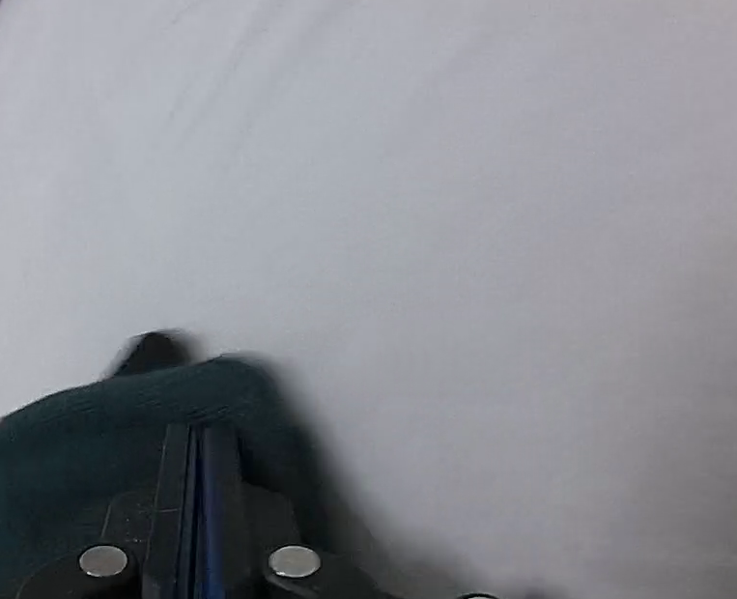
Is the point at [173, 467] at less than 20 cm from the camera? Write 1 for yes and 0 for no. 1
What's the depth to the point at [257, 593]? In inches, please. about 3.0 in
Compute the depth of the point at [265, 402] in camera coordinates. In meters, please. about 0.126 m
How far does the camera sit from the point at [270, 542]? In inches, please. about 3.4 in
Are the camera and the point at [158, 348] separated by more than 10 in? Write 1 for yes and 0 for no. 0
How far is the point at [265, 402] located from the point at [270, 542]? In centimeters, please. about 4.3 cm
